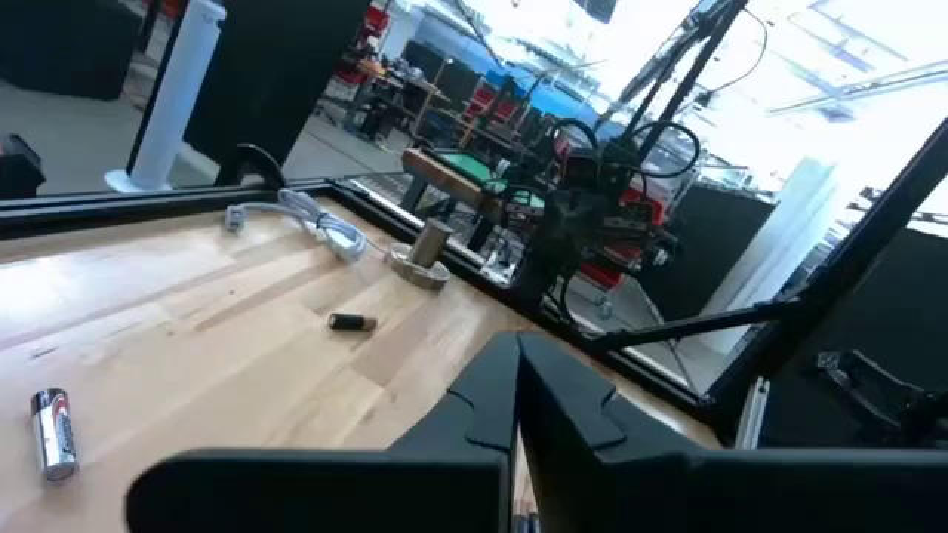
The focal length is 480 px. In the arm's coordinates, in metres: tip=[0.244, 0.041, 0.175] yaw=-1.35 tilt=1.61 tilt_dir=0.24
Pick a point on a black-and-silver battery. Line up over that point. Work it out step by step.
Black-and-silver battery: pixel (51, 401)
Where the gripper would land: below the image
Gap right in the image ~ -0.159 m
Gap up in the image ~ 0.112 m
Image right, in the arm's axes = (cos(yaw), sin(yaw)) = (cos(-1.35), sin(-1.35)) = (0.219, -0.976)
Image up, in the arm's axes = (-sin(yaw), cos(yaw)) = (0.976, 0.219)
Move = gap right * image right + gap up * image up = -0.159 * (0.219, -0.976) + 0.112 * (0.976, 0.219) = (0.074, 0.180) m
Target = tip + move = (0.244, 0.041) + (0.074, 0.180) = (0.318, 0.221) m
Length of the move = sqrt(0.074**2 + 0.180**2) = 0.195 m
Lined up before moving (within 0.02 m)? 0.195 >= 0.02, so no
